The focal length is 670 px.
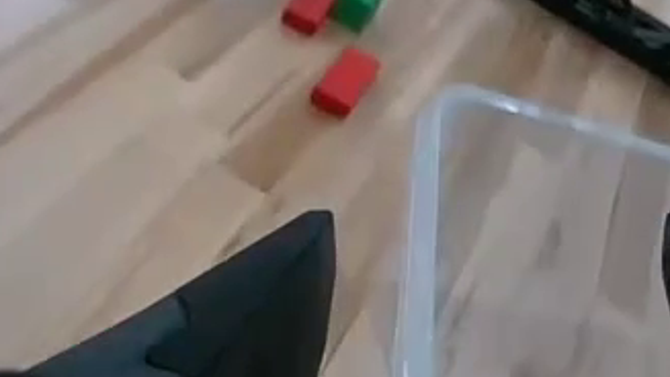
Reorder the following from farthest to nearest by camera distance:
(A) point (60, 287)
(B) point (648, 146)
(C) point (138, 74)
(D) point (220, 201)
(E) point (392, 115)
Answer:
(E) point (392, 115)
(C) point (138, 74)
(D) point (220, 201)
(A) point (60, 287)
(B) point (648, 146)

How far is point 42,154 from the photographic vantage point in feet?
1.352

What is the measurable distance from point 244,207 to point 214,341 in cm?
36.0

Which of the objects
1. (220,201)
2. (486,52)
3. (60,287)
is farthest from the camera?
(486,52)

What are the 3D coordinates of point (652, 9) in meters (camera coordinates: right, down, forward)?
(0.367, -0.207, 0.708)

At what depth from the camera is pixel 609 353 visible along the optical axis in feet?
1.409

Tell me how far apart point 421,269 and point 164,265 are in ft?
0.610

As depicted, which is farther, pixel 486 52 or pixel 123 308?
pixel 486 52

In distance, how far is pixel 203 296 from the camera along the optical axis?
7.9 cm

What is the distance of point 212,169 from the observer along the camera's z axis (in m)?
0.437

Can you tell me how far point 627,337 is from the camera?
44.1 cm

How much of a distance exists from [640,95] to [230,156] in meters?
0.406

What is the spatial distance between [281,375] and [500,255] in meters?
0.390

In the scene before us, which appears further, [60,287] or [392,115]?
[392,115]

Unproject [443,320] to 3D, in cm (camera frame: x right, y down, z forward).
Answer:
(6.8, 8.2, 41.5)

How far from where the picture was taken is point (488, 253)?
45.3cm

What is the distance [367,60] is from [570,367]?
0.266 meters

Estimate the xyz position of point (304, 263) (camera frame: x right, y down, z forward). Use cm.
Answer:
(-0.4, 1.0, 9.1)

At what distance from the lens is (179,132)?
0.447 m

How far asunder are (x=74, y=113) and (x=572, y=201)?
354 millimetres

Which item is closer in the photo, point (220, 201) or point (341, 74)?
point (220, 201)

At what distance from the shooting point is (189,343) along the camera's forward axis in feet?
0.224

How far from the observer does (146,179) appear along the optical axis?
42.1cm
